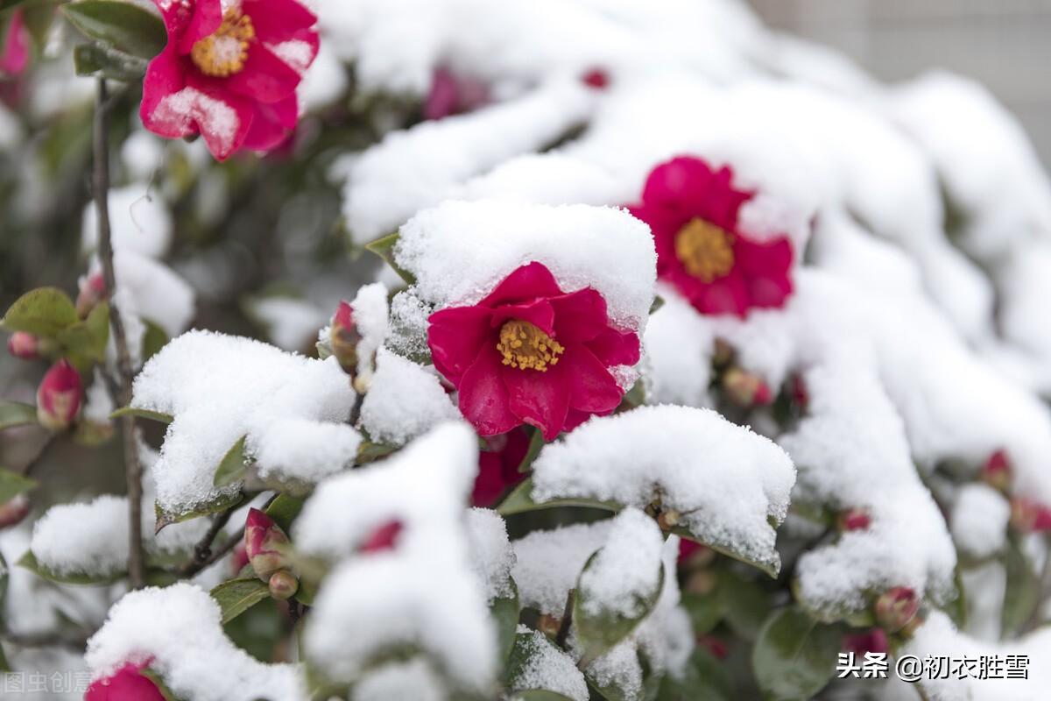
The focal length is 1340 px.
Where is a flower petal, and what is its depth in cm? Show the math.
Position in the image: (487, 395)
Edge pixels: (482, 347), (492, 434)
Size in pixels = √((492 − 482)² + (434 − 347)²) = 88 px
Physical size ≈ 2.6 cm
Depth = focal length × physical size ÷ size in pixels = 1340 × 2.6 ÷ 88 = 39.6 cm
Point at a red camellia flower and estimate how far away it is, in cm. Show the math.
Position in the image: (532, 355)
Edge pixels: (431, 349), (637, 359)
Size in pixels = √((637 − 431)² + (359 − 349)²) = 206 px
Physical size ≈ 6.0 cm
Depth = focal length × physical size ÷ size in pixels = 1340 × 6.0 ÷ 206 = 39.0 cm
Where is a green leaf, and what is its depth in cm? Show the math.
Position in the image: (527, 502)
Edge pixels: (501, 501), (621, 506)
Size in pixels = √((621 − 501)² + (506 − 501)²) = 120 px
Physical size ≈ 3.4 cm
Depth = focal length × physical size ÷ size in pixels = 1340 × 3.4 ÷ 120 = 38.0 cm
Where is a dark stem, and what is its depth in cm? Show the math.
Position in the image: (117, 343)
Edge pixels: (101, 78), (138, 586)
Size in pixels = √((138 − 101)² + (586 − 78)²) = 509 px
Physical size ≈ 17.5 cm
Depth = focal length × physical size ÷ size in pixels = 1340 × 17.5 ÷ 509 = 46.1 cm
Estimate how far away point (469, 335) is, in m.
0.388
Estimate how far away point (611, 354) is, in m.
0.390
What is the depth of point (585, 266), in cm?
38.6
